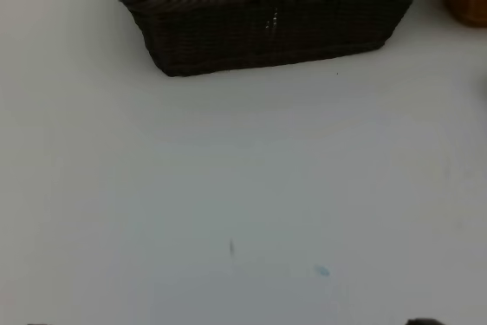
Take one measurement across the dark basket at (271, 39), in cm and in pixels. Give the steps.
True span ≈ 24.8 cm
Edge pixels: (143, 38), (388, 38)
Apparent span = 388 - 143 = 245 px
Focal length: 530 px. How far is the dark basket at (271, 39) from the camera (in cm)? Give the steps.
Depth = focal length × true span / apparent span = 530 × 24.8 / 245 = 53.6 cm
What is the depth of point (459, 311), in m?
0.384
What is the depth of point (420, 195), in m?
0.446
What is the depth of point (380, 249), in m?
0.415
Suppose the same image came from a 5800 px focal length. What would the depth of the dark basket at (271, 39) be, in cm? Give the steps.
Depth = focal length × true span / apparent span = 5800 × 24.8 / 245 = 587.1 cm
